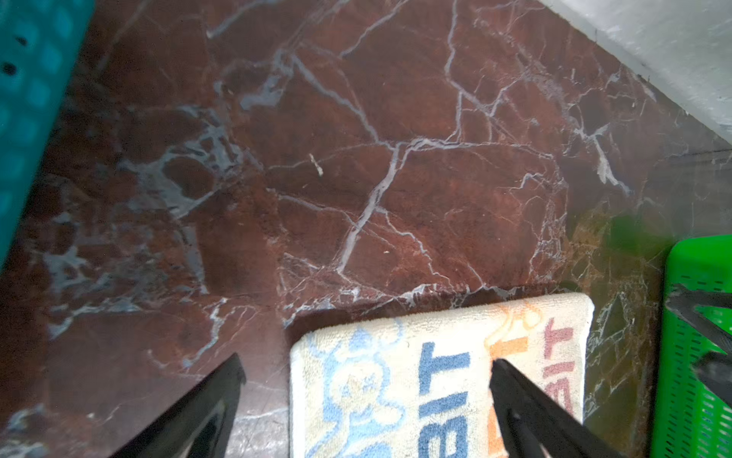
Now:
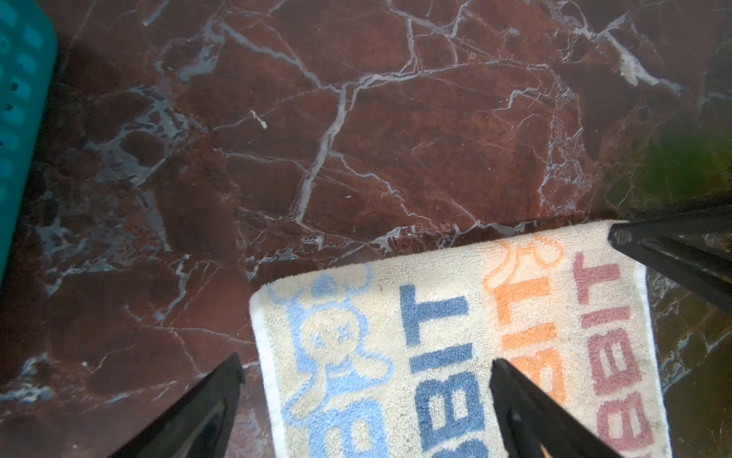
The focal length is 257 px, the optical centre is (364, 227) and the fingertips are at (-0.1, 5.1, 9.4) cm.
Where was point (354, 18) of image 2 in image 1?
[416, 80]
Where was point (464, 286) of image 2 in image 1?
[471, 344]
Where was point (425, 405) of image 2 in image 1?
[426, 445]
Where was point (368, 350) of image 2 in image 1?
[387, 399]
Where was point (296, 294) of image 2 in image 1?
[334, 348]
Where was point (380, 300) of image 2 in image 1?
[404, 354]
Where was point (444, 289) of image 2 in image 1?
[455, 346]
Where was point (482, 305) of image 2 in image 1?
[480, 360]
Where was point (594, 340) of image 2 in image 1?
[548, 388]
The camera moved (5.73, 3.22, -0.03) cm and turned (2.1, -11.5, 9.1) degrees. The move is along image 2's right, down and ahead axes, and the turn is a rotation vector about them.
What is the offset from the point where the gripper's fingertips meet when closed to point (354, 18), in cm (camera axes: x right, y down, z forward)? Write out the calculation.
Match in image 1: (416, 80)
Lens distortion: small
Corrected for the turn = (416, 80) rotated by (-2.1, 11.5, -9.1) degrees = (446, 74)
Parallax in x = 446 - 354 = 92 px
Pixels from centre = 446 - 364 = 82 px
Depth = (focal length · move right - pixels from centre · move ahead) / parallax = (257 · 5.73 - 82 · (-0.03)) / 92 = (1472.61 - (-2.46)) / 92 = 1475.07 / 92 = 16.0 cm
Right of the camera ≈ -0.6 cm
Down from the camera ≈ -12.2 cm
From the fingertips = (right, down, depth) - fingertips = (-0.6, -12.2, 16.0) - (-0.1, 5.1, 9.4) = (-0.5, -17.3, 6.6) cm
Would closing now pinch that exact spot? no
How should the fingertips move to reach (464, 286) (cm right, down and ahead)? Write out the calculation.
Match in image 1: (471, 344)
Lens distortion: small
Corrected for the turn = (471, 344) rotated by (-2.1, 11.5, -9.1) degrees = (562, 345)
Parallax in x = 562 - 464 = 98 px
Pixels from centre = 562 - 364 = 198 px
Depth = (focal length · move right - pixels from centre · move ahead) / parallax = (257 · 5.73 - 198 · (-0.03)) / 98 = (1472.61 - (-5.94)) / 98 = 1478.55 / 98 = 15.1 cm
Right of the camera ≈ 5.9 cm
Down from the camera ≈ 3.2 cm
From the fingertips = (right, down, depth) - fingertips = (5.9, 3.2, 15.1) - (-0.1, 5.1, 9.4) = (6.0, -1.9, 5.7) cm
Would closing now pinch that exact spot? no
